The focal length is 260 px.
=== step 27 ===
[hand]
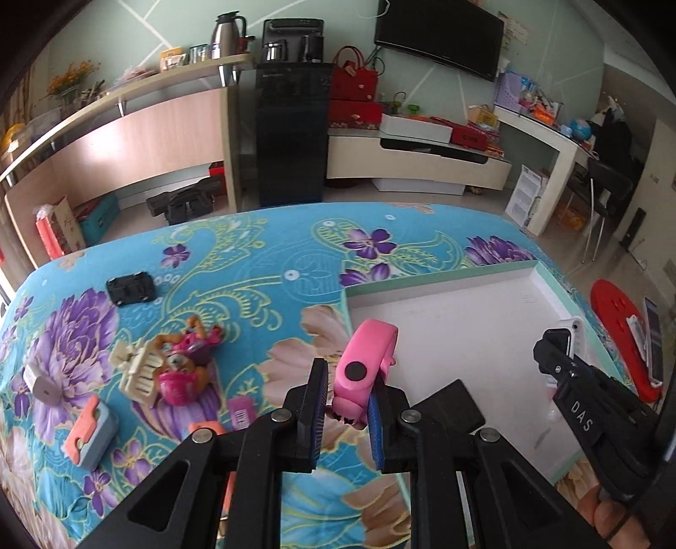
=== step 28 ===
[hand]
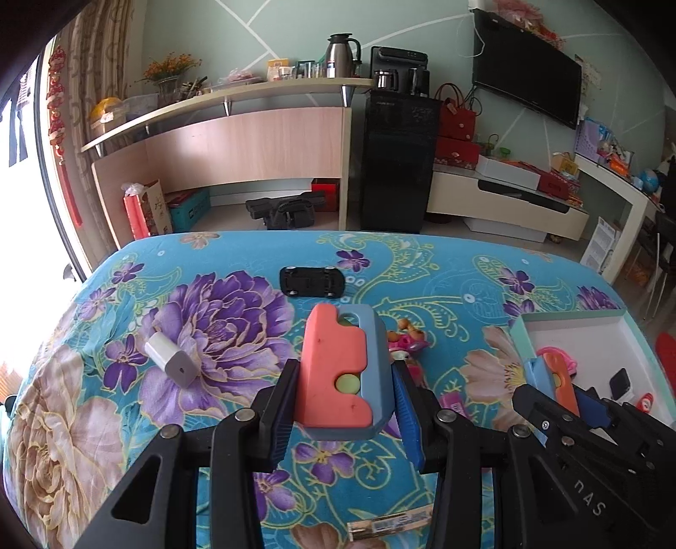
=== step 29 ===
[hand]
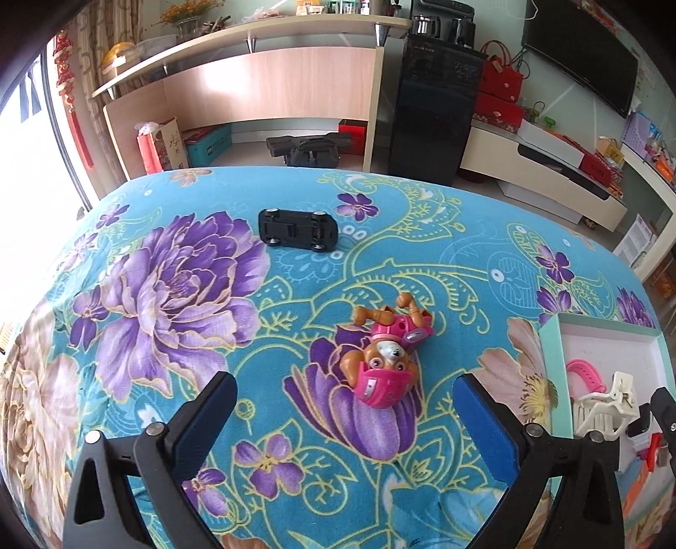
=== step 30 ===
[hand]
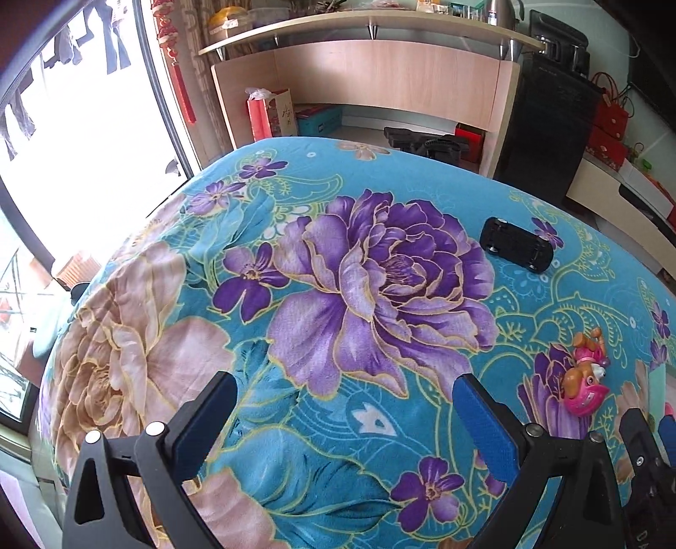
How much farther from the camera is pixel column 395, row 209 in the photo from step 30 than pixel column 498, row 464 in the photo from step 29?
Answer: 186mm.
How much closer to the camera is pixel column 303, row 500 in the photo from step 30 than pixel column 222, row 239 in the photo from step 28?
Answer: 268mm.
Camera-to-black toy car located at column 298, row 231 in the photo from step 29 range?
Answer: About 217mm.
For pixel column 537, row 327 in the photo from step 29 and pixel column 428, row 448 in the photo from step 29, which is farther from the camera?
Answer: Pixel column 537, row 327 in the photo from step 29.
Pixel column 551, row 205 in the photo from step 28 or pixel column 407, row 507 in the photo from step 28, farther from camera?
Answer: Pixel column 551, row 205 in the photo from step 28.
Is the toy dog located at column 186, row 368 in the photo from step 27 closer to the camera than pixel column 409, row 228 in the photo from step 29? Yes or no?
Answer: Yes.
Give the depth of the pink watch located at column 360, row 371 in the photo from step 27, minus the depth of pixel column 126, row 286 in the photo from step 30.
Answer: -97mm.
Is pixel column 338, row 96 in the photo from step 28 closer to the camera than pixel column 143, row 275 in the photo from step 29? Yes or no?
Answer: No.
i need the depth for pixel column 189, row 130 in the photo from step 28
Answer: About 1022mm.
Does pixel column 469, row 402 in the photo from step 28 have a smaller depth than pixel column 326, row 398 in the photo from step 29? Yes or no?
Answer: No.
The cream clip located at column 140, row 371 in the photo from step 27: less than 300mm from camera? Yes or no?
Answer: Yes.
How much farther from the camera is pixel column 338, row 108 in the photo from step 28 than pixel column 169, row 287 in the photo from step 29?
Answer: 826mm.
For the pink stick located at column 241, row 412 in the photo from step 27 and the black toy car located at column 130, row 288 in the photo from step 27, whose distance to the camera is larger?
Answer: The black toy car.
